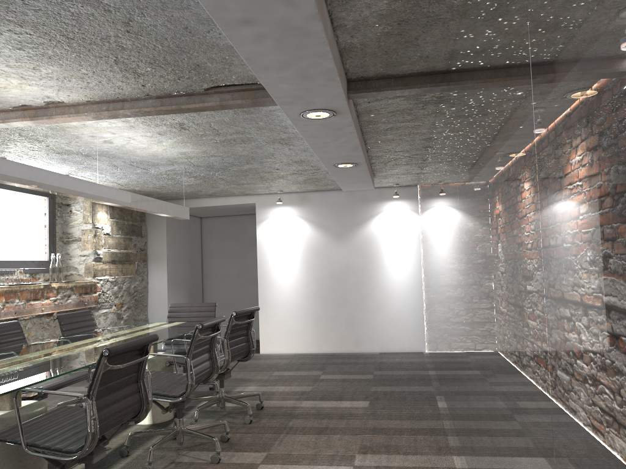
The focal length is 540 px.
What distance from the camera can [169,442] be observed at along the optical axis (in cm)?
364

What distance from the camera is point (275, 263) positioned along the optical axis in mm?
7284

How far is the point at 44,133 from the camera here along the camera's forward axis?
150 inches

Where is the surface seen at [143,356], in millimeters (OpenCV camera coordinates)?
(-841, 607, 2698)

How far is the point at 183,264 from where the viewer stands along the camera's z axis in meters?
8.09

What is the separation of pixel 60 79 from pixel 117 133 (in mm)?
1130

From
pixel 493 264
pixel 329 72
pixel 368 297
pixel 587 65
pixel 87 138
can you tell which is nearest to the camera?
pixel 587 65

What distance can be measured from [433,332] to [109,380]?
3.44 m

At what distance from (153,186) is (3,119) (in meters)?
3.11

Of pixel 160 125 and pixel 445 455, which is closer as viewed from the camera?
pixel 445 455

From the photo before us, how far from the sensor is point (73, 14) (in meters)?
2.10

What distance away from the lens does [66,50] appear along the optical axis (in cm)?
243

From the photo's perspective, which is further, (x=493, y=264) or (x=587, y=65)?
(x=493, y=264)

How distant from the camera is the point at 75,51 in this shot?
8.01 feet

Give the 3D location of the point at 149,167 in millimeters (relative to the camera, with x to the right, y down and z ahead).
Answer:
(-1561, -645, 5176)

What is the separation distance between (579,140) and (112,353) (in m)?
2.01

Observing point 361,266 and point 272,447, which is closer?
point 272,447

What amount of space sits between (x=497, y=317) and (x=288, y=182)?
492cm

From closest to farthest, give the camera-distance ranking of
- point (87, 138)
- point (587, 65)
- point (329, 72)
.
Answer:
point (587, 65), point (329, 72), point (87, 138)

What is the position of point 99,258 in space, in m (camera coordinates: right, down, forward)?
(-2.50, 0.28, 6.34)

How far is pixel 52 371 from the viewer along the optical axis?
2472 mm

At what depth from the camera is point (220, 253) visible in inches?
348

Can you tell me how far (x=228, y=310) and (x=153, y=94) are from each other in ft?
19.9
